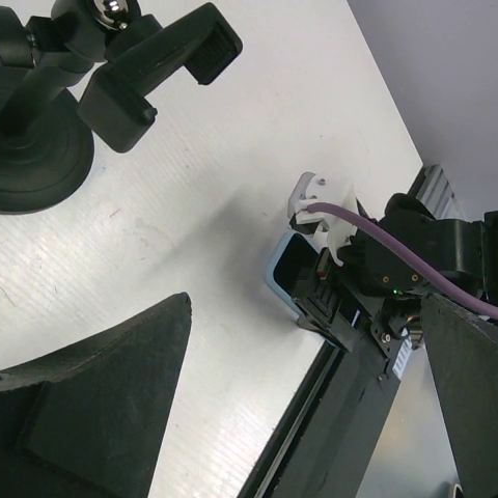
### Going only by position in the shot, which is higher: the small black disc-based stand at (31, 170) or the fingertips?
The small black disc-based stand at (31, 170) is higher in the shot.

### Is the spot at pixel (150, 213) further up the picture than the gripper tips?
Yes.

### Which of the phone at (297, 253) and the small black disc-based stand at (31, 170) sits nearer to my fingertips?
Out of the phone at (297, 253) and the small black disc-based stand at (31, 170), the TCP is closer to the small black disc-based stand.

